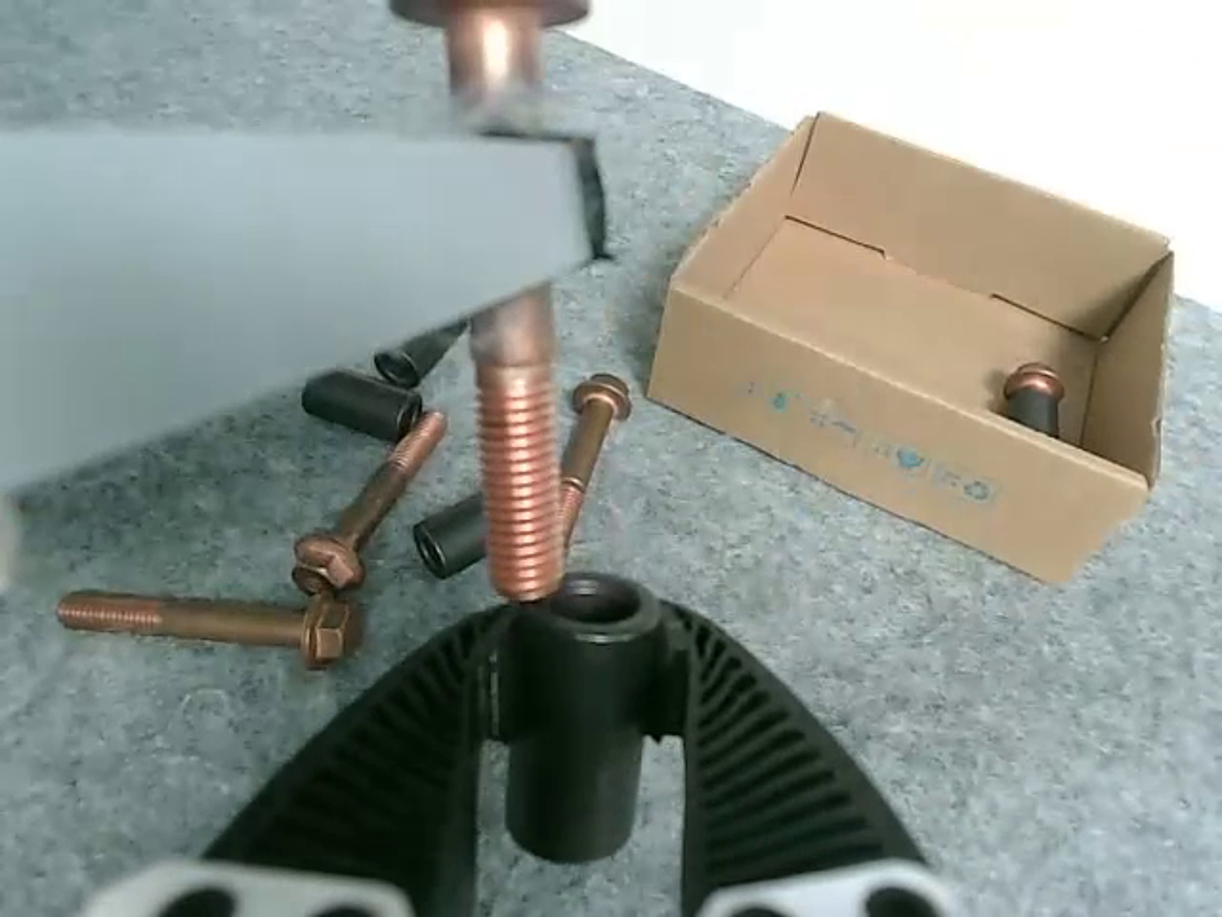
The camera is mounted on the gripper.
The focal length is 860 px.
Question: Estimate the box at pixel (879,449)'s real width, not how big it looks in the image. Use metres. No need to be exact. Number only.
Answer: 0.16

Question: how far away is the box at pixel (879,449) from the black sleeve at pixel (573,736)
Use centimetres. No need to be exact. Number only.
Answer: 19

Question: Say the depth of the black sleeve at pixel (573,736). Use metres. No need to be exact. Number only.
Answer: 0.11

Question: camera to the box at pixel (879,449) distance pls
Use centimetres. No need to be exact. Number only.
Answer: 28

